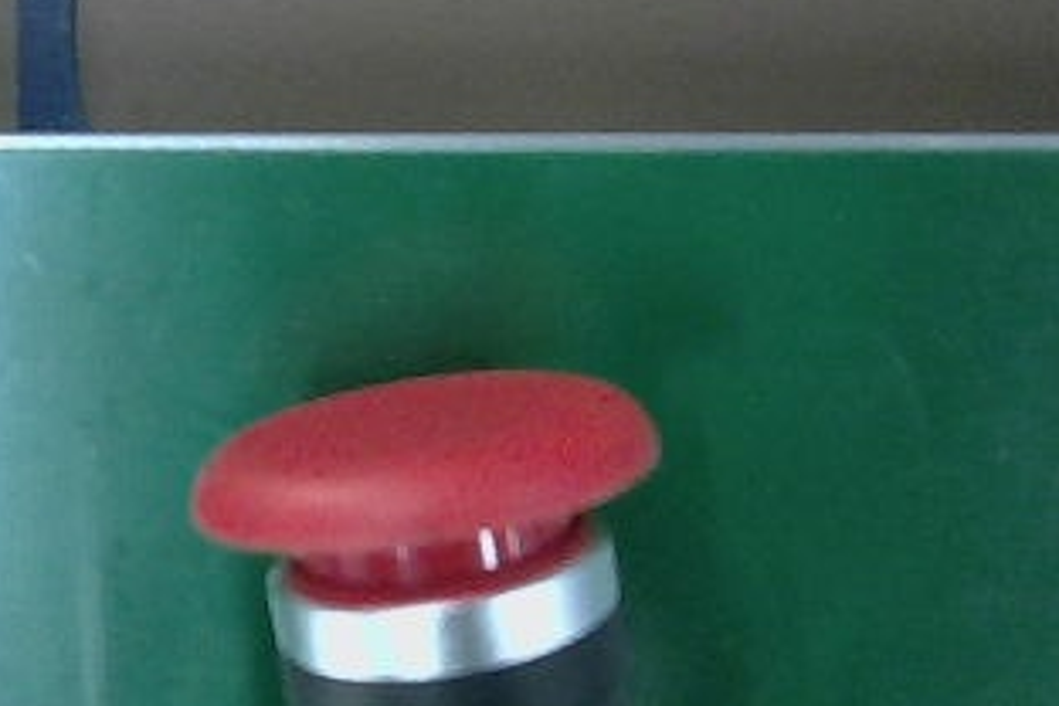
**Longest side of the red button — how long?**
~41 millimeters

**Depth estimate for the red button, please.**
~130 millimeters

